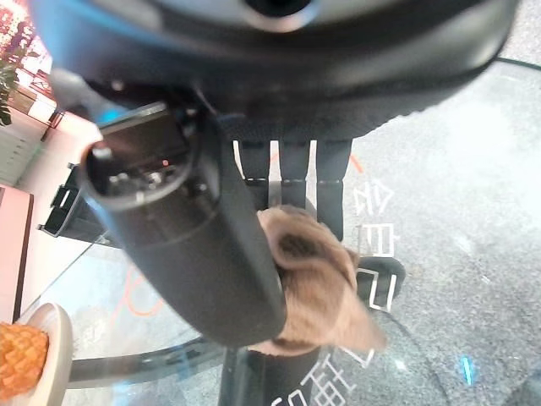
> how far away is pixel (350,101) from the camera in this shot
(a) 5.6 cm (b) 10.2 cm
(a)
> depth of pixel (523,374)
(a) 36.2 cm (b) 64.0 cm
(a)
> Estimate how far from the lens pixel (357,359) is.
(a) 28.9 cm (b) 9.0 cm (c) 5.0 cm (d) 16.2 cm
(d)
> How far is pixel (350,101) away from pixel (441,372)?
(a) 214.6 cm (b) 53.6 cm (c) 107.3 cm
(b)
